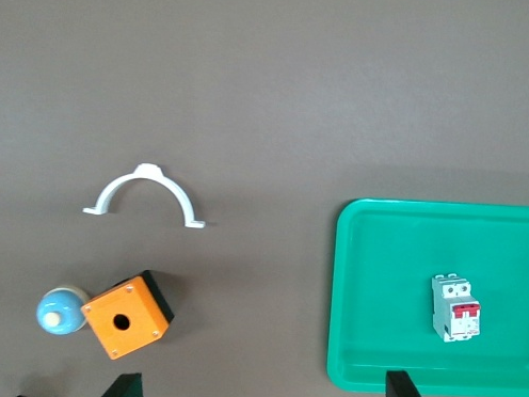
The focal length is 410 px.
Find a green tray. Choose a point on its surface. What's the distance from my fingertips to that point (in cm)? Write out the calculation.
Where the fingertips would meet: at (264, 379), depth ≈ 16.4 cm
Green tray: at (374, 290), depth ≈ 55.6 cm
Ahead = object depth − fingertip depth = 55.6 − 16.4 = 39.2 cm
Right of the fingertips ≈ 12.3 cm
Down from the fingertips ≈ 2.3 cm
Distance = √(ahead² + right² + down²) = √(39.2² + 12.3² + 2.3²) = 41.1 cm
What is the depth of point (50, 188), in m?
0.53
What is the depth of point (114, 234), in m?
0.54
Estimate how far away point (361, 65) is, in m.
0.50
